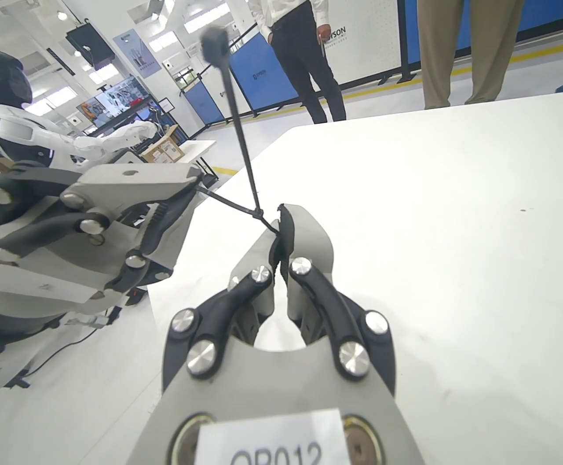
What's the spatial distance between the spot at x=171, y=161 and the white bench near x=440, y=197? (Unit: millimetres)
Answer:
1628
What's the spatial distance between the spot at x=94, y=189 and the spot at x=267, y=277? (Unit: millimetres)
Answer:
84
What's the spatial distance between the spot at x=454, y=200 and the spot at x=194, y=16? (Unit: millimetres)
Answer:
6230
